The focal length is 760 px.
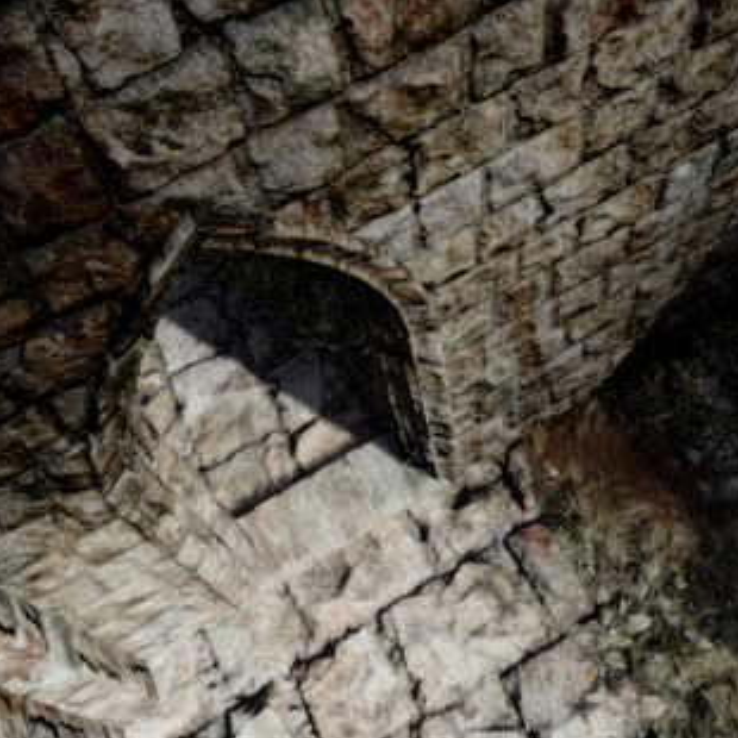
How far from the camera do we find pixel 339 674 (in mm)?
6198

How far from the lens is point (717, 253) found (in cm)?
589

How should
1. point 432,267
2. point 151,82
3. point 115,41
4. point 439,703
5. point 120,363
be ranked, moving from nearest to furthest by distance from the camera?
1. point 115,41
2. point 151,82
3. point 120,363
4. point 432,267
5. point 439,703

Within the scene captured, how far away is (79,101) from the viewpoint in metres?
2.41

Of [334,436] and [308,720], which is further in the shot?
[334,436]

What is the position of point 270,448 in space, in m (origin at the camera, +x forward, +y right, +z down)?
(7.22, -0.94, 0.72)

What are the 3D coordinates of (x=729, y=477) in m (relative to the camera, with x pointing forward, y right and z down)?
(6.35, 2.87, 0.83)

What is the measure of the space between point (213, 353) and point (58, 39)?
18.9 ft

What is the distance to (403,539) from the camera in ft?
21.7

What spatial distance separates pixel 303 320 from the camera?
792 centimetres

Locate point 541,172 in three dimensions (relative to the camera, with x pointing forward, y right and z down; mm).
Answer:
(3979, 902, -1048)

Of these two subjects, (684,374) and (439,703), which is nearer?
(439,703)

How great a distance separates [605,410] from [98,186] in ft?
17.1

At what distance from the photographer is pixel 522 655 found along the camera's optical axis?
6.09m

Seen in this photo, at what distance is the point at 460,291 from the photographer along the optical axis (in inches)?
180

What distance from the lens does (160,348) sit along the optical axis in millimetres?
7987

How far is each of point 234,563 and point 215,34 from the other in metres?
4.36

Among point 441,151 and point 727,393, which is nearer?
point 441,151

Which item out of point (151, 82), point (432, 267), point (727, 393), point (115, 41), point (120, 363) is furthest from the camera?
point (727, 393)

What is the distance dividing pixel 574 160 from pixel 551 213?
370 millimetres

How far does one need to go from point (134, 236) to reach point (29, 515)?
190cm

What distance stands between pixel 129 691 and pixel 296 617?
54.4 inches

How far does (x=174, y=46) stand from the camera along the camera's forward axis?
2.43 metres
